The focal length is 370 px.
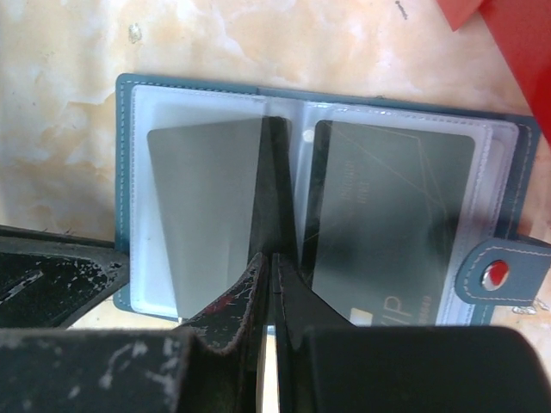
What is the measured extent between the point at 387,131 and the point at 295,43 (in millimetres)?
49

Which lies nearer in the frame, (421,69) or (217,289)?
(421,69)

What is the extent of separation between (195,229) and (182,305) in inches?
1.38

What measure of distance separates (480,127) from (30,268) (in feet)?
0.543

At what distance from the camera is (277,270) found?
12.1cm

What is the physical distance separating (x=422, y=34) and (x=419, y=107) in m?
0.025

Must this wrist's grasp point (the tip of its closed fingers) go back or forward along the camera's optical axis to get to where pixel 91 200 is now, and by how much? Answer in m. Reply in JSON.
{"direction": "forward", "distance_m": 0.028}

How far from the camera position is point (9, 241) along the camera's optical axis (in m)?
0.136

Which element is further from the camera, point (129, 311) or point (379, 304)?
point (129, 311)

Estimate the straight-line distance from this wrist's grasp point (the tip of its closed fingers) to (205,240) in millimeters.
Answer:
28

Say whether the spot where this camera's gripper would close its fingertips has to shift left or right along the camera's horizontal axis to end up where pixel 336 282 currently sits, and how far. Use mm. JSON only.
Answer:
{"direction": "right", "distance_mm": 25}

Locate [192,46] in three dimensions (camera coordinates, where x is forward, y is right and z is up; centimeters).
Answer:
(14.9, -3.3, 6.4)

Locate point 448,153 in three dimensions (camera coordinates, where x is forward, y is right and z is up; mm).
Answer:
(123, 58, 18)

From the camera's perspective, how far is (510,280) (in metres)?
0.119

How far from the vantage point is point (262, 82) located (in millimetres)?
146

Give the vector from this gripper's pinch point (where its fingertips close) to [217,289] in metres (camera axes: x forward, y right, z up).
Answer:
(0.006, -0.023, -0.013)

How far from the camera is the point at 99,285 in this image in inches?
6.04

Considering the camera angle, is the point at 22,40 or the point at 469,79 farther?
the point at 22,40

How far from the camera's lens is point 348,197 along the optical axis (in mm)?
136

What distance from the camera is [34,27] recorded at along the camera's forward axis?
16.5cm

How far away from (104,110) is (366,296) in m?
0.136

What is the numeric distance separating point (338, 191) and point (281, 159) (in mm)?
24

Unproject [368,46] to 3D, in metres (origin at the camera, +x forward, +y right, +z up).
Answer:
(0.134, 0.033, 0.058)

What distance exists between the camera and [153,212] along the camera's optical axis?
156 mm

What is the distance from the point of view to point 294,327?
77 millimetres
